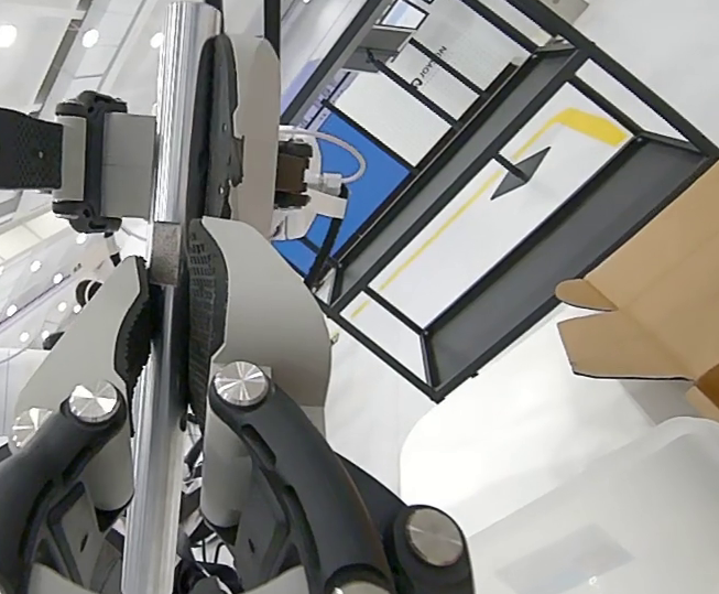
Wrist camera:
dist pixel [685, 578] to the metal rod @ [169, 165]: 33.0 cm
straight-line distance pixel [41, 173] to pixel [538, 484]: 43.0 cm
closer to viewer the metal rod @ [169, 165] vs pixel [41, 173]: The metal rod @ [169, 165]
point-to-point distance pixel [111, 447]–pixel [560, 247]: 142.0 cm
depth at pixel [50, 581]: 5.8 cm
